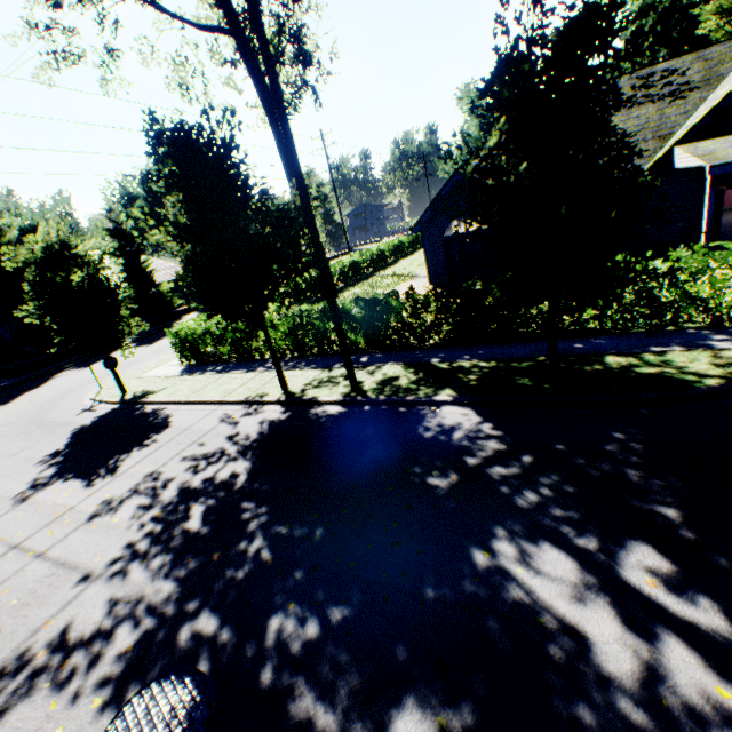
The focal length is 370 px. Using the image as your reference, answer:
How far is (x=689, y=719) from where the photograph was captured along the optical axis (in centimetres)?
277

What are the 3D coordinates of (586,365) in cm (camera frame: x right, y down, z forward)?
(481, -1, 800)

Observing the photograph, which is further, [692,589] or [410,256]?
[410,256]

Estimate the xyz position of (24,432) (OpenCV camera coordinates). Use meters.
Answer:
(-12.08, 2.37, 12.95)

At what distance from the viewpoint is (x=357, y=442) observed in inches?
294

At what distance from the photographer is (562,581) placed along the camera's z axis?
3.93 meters

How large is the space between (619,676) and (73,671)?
225 inches

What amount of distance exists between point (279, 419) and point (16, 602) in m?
5.35

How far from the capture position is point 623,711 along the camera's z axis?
289 centimetres

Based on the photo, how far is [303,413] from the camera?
930 centimetres

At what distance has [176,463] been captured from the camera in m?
8.34

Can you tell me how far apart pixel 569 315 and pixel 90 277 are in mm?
14792

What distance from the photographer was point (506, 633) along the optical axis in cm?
359

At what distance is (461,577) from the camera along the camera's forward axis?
4.23 m

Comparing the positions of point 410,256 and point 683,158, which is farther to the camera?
point 410,256

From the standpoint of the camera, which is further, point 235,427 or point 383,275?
point 383,275

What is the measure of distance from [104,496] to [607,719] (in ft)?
29.0

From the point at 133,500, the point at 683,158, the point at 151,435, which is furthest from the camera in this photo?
the point at 683,158

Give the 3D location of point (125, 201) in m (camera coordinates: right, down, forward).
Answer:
(-50.57, -34.47, 76.88)

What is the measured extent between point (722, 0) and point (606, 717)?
59.6 metres

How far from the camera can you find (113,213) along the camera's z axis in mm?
30641

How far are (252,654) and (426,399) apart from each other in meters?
5.53

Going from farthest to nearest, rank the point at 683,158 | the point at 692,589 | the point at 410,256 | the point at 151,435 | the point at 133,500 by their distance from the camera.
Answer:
the point at 410,256 → the point at 683,158 → the point at 151,435 → the point at 133,500 → the point at 692,589
